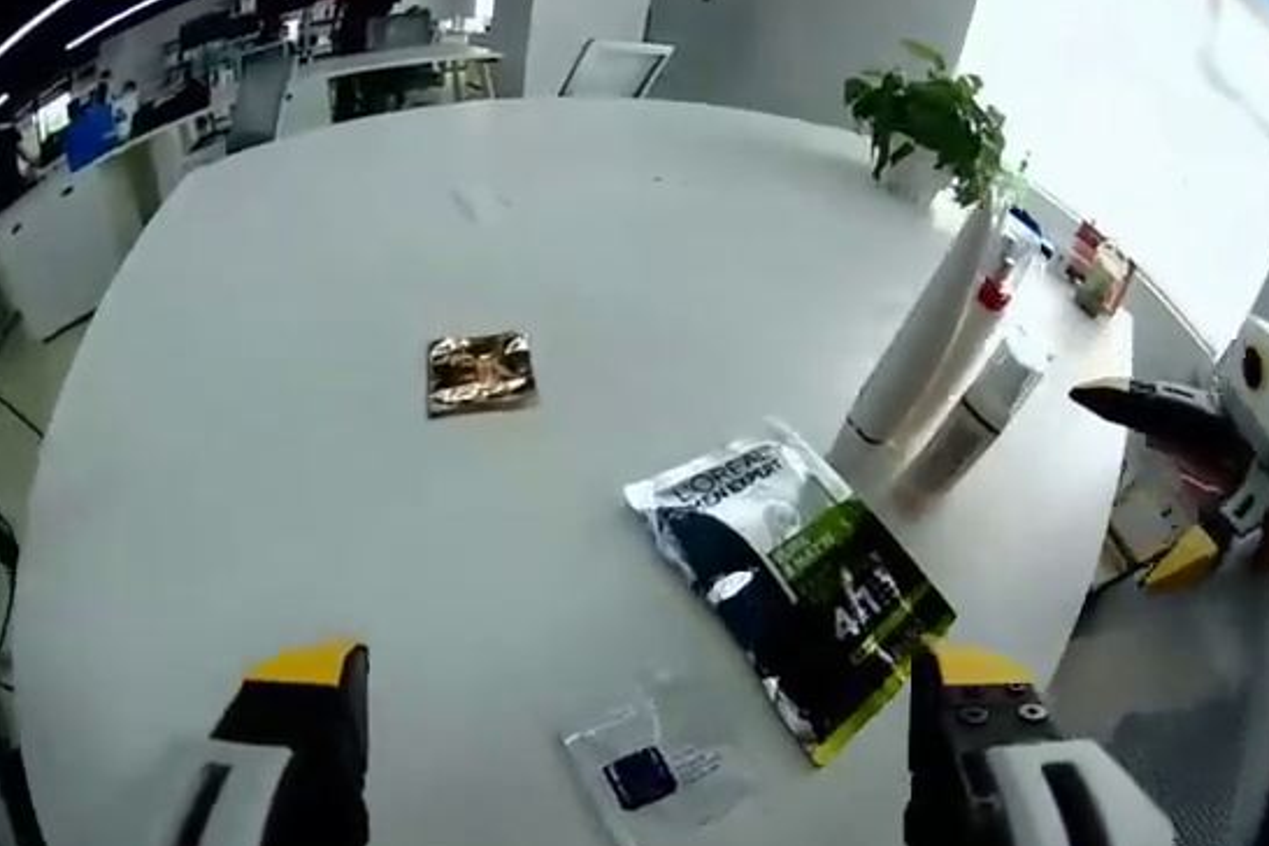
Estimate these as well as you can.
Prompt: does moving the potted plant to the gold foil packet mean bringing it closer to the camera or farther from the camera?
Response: Closer

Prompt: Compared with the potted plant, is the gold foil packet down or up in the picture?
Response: Down

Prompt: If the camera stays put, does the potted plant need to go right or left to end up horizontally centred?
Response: Left

